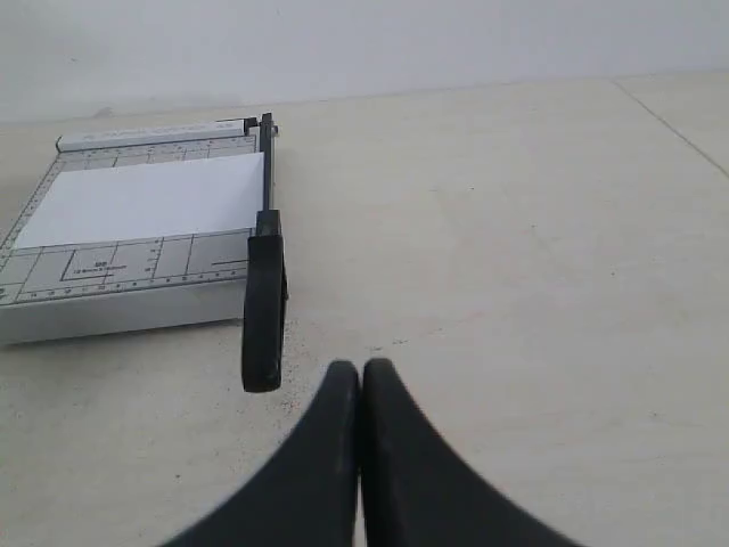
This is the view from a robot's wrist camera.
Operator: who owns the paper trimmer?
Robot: Can't tell from the photo.
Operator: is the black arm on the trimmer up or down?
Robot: It's down, lying along the side of the board.
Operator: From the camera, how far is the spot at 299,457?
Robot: 79 mm.
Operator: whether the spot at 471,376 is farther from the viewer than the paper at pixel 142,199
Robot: No.
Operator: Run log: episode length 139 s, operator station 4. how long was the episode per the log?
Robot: 139 s
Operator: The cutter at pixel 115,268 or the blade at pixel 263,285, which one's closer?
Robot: The blade.
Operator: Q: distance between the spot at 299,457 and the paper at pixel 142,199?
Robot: 383 mm.
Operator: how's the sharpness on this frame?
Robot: A bit soft, but readable overall.
